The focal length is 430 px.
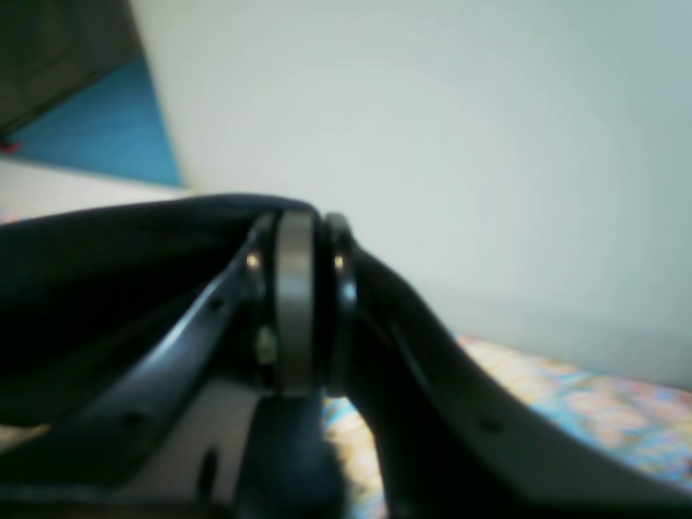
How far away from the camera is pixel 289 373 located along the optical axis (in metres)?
0.101

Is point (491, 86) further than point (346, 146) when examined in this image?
No

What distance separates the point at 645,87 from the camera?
0.355 m

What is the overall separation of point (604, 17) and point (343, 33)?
204mm

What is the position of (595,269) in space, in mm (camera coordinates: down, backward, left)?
(10, -472, -256)

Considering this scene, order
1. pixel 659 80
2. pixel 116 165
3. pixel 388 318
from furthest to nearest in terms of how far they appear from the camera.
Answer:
1. pixel 116 165
2. pixel 659 80
3. pixel 388 318

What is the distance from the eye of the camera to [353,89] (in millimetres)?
431

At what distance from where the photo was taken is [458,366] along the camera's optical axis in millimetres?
70

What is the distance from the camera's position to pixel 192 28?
0.443 metres

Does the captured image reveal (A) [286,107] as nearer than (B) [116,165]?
Yes

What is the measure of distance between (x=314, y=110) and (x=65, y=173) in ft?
2.015

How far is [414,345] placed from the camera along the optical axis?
0.073m

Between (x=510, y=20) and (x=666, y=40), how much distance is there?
0.108 m

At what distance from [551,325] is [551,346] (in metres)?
0.039

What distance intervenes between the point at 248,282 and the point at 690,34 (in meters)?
0.389

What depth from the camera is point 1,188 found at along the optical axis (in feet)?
2.461

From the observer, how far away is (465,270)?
0.525m

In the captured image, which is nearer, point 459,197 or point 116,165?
point 459,197

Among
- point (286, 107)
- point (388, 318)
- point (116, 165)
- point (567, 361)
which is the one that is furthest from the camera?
point (116, 165)

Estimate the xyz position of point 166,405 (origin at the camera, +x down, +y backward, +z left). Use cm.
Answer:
(2.0, -5.7, 2.5)

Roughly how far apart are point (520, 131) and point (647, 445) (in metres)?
0.354

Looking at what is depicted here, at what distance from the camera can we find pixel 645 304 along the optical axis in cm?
47.9

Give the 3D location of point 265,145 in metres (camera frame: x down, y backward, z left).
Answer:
(-0.134, -0.505, 0.096)
